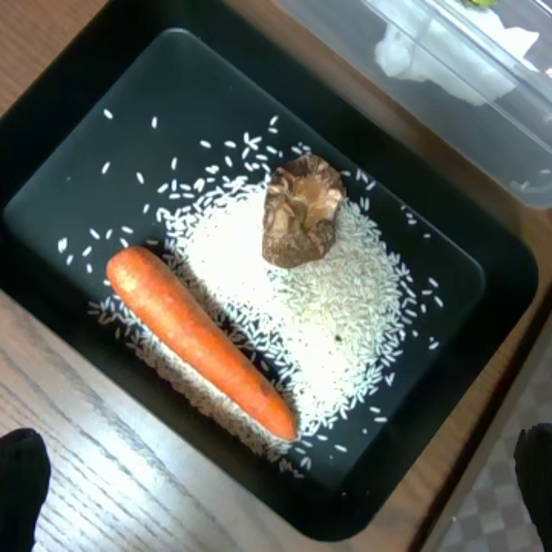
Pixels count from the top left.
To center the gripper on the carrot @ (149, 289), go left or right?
left

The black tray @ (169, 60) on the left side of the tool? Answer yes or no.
Yes

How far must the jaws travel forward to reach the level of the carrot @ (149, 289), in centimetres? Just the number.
15.4

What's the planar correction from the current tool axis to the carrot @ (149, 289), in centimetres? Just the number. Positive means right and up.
-6.8, -4.5

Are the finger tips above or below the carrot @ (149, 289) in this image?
Below

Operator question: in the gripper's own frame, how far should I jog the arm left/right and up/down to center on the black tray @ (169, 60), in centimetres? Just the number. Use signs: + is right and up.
-6.8, 5.8

